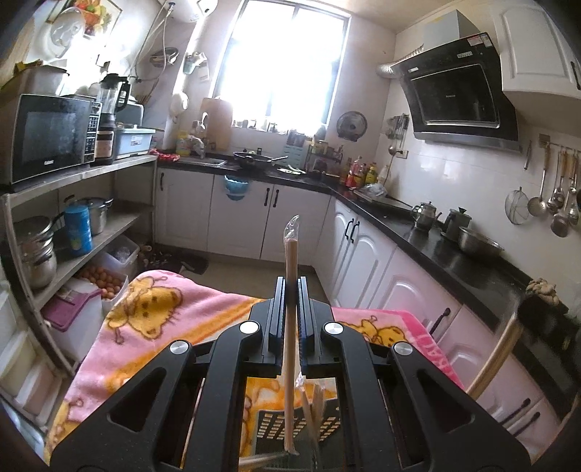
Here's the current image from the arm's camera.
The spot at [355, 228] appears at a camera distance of 46.5in.
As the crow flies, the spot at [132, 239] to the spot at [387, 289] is 59.0in.
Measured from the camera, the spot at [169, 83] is 50.6in away.
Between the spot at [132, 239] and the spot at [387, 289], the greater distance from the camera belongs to the spot at [132, 239].
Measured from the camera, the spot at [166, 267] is 54.5in away.
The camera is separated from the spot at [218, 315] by 17.9in.
